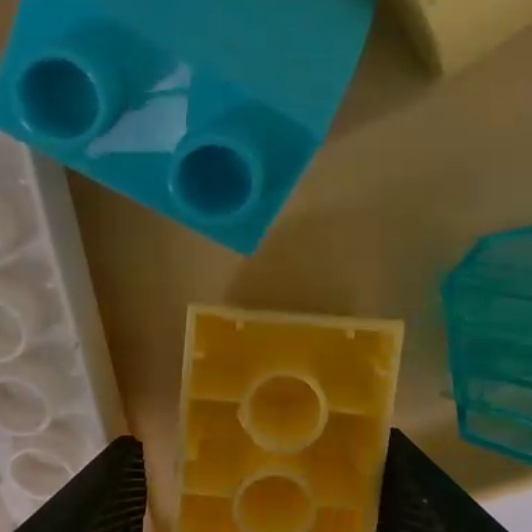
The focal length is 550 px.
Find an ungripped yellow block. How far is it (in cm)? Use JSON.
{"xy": [277, 464], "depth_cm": 8.0}
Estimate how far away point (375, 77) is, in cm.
8.0
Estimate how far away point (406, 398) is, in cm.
10.4
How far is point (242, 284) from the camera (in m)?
0.10
